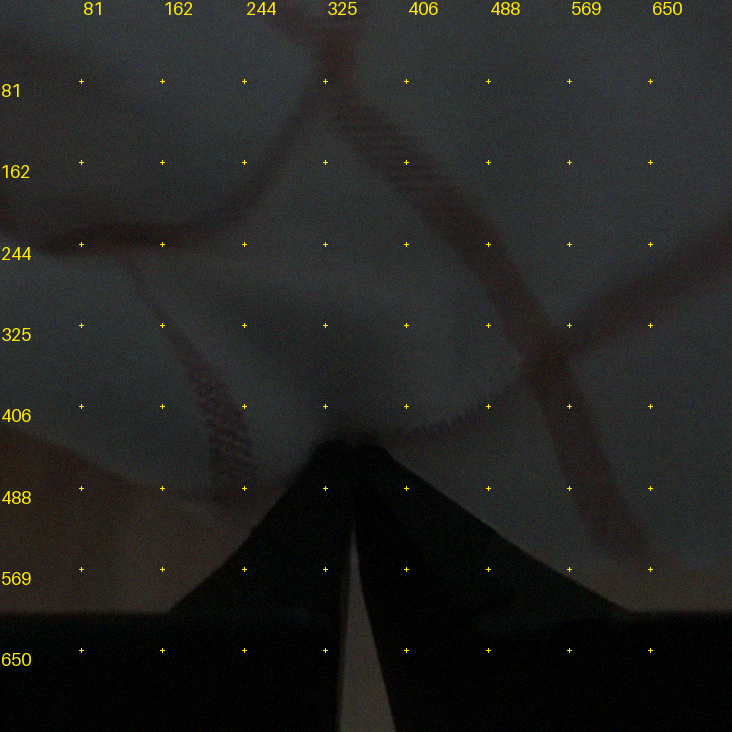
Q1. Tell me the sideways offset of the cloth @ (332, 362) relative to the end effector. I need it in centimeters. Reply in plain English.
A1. I need to move sideways to line up with the cloth @ (332, 362), and the move is 0.4 cm left.

